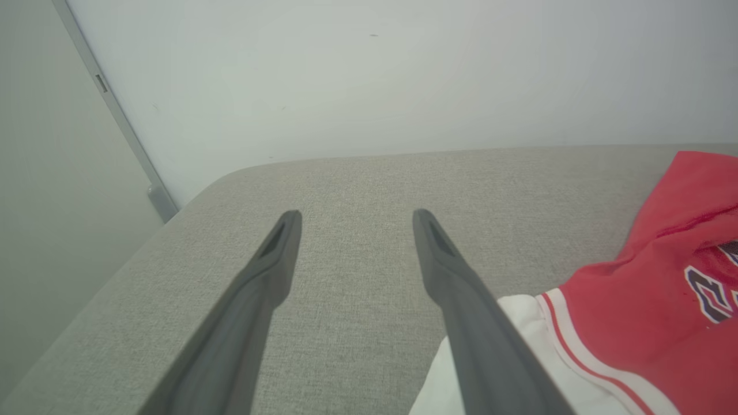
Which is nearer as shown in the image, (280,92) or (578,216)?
(578,216)

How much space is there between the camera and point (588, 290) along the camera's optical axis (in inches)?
7.14

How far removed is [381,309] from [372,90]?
1.468 feet

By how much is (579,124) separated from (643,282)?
0.478 meters

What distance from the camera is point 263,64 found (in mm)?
547

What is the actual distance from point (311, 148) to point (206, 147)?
0.259 m

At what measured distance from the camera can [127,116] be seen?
644 millimetres

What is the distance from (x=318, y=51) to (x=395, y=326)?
49.8 cm

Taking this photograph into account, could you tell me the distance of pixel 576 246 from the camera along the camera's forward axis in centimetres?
23.3

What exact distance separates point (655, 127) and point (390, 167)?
21.61 inches

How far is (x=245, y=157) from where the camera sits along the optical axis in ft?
2.209

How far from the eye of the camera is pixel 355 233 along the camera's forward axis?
0.284 meters

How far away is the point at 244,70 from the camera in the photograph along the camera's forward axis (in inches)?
21.96

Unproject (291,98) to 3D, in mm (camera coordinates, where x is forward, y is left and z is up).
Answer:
(579, 154, 203)

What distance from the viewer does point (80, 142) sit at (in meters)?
0.547

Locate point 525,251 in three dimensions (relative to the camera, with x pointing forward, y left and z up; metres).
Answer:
(0.236, -0.133, -0.045)

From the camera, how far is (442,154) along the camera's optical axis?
0.432m

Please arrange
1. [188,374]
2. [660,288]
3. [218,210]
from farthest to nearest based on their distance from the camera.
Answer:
[218,210] > [660,288] > [188,374]

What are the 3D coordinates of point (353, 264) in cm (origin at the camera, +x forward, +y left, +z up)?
(25.0, 1.2, -5.8)

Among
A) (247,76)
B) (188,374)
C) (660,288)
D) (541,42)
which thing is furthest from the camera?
(247,76)

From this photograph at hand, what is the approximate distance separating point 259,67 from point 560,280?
586mm

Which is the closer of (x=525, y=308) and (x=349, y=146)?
(x=525, y=308)
